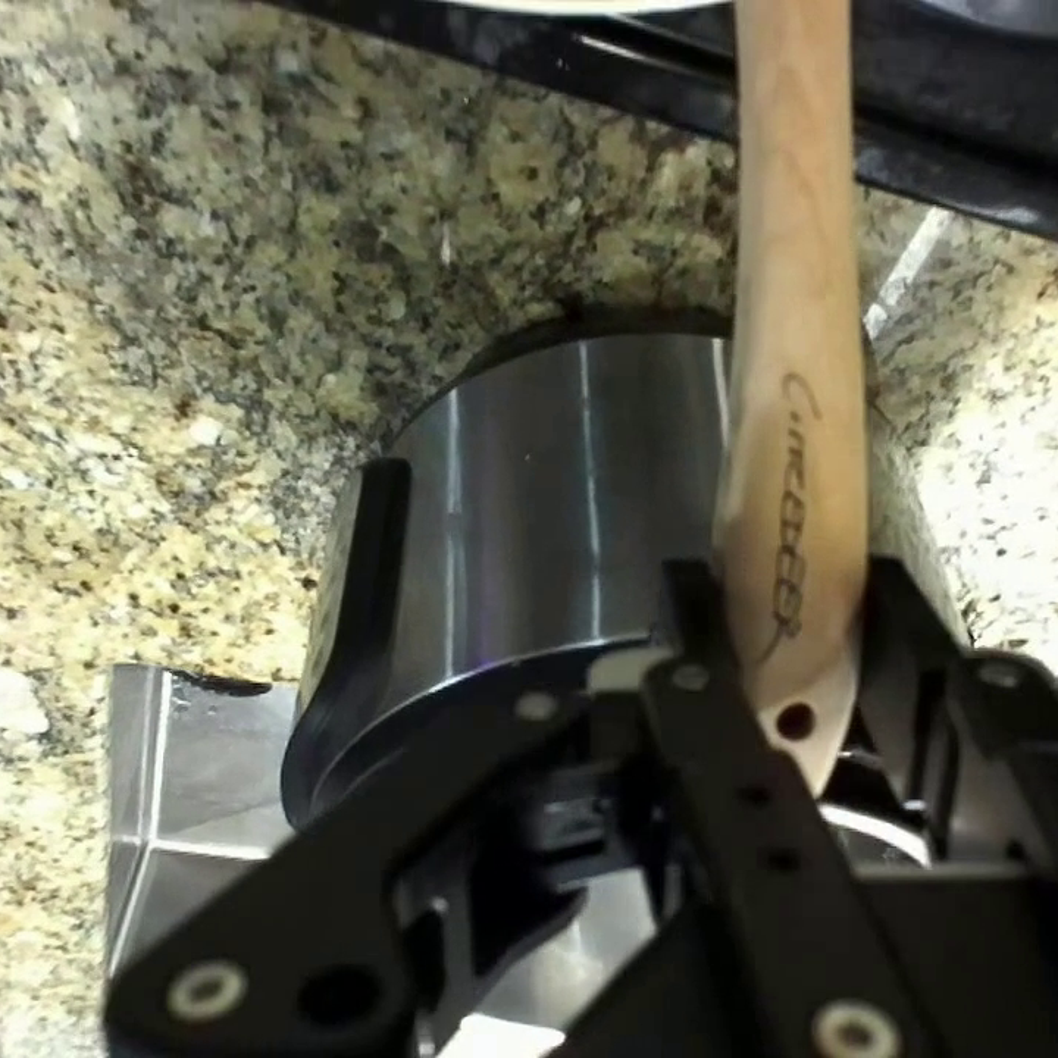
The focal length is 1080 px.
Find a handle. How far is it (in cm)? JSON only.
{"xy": [797, 504], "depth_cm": 16.0}
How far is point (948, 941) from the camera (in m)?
0.09
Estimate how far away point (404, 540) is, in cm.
36.3
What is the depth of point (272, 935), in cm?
8.7
